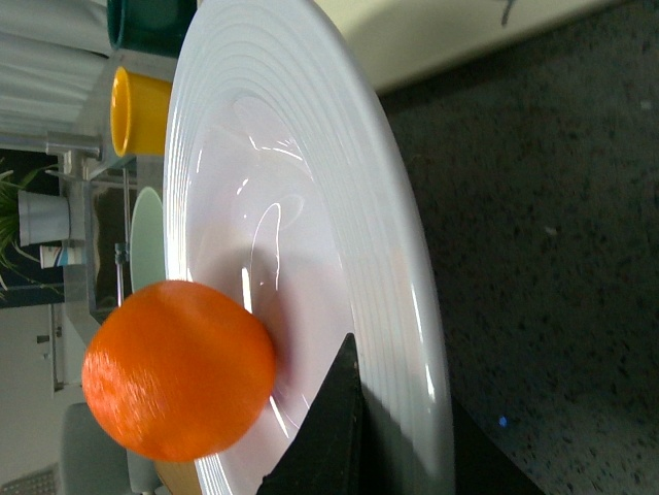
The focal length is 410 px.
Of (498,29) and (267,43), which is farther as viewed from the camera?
(498,29)

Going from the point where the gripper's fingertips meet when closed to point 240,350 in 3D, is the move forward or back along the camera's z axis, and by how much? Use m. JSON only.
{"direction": "forward", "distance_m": 0.058}

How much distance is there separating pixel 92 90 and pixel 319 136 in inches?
43.31

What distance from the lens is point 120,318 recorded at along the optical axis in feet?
0.517

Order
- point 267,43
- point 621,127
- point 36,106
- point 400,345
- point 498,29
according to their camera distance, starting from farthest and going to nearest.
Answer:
point 36,106
point 498,29
point 621,127
point 267,43
point 400,345

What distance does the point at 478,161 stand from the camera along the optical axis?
0.162 metres

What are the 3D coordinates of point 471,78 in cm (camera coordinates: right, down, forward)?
(5.6, -6.9, 16.2)

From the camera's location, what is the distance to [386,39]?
19.0 cm

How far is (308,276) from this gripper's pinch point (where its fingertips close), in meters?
0.059

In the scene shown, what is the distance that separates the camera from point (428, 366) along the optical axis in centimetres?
6.2

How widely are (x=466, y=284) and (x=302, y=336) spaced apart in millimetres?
71

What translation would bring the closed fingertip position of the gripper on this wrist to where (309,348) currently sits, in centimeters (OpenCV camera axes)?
(-1.6, 1.4, 5.8)

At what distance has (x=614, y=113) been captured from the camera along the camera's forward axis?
0.411 ft

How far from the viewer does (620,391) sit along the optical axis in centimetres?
12.8

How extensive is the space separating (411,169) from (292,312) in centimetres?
8.5

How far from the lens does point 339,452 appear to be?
64mm

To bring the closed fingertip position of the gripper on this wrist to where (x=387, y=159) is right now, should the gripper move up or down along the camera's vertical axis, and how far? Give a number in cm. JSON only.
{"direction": "up", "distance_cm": 3.7}

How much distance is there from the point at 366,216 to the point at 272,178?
0.100 meters

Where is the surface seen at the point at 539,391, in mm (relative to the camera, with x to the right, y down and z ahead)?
(76, 51, 148)

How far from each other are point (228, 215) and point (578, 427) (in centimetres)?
16.7

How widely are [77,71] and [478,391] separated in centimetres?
98.7

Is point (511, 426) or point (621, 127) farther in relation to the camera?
point (511, 426)

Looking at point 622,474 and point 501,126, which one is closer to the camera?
point 622,474

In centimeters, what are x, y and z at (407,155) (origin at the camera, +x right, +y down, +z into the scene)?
(3.6, -4.5, 19.1)

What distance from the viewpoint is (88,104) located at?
1.014 m

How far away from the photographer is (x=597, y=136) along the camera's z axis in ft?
0.424

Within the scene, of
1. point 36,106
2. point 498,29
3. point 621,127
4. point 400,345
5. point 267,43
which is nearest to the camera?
point 400,345
